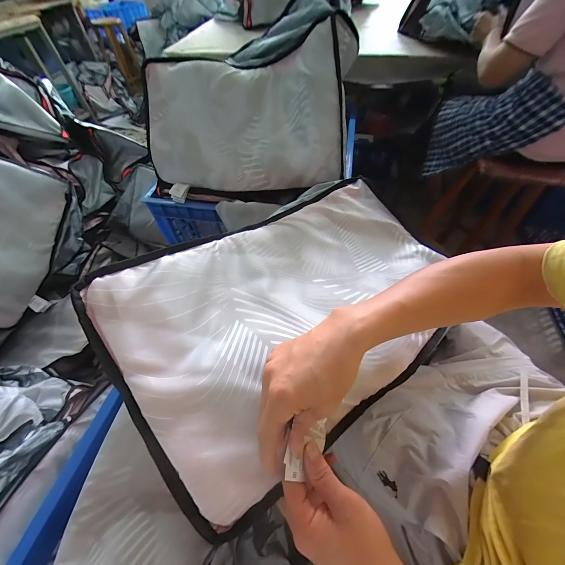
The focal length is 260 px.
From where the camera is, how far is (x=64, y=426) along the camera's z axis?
2.025ft

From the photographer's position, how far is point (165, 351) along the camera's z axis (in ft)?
0.99

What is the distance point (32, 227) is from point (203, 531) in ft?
3.71

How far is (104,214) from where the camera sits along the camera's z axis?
1224mm

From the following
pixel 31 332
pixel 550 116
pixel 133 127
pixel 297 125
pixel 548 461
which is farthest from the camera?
pixel 133 127

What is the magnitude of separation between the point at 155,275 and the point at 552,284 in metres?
0.46

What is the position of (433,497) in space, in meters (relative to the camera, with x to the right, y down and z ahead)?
(0.191, 0.270, 0.323)

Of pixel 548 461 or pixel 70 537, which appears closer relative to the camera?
pixel 548 461

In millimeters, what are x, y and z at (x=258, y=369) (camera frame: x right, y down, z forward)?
(-28, 102, 301)

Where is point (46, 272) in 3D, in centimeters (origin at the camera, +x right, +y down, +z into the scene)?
(-84.1, -3.6, 91.4)

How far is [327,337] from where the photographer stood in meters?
0.24

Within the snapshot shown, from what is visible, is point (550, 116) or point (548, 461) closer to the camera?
point (548, 461)

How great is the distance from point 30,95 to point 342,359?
1.54 meters

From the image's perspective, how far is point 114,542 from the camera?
0.40 metres

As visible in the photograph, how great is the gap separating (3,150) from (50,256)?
495mm

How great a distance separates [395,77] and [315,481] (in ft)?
5.17

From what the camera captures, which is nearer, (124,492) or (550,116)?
(124,492)

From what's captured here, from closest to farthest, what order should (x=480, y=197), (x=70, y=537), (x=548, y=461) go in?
(x=548, y=461) < (x=70, y=537) < (x=480, y=197)

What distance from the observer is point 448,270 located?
0.958 feet

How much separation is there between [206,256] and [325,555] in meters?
0.37

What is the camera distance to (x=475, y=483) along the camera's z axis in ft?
1.13

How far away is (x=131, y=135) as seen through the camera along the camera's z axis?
7.473 ft

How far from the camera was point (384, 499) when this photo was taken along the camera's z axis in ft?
1.17
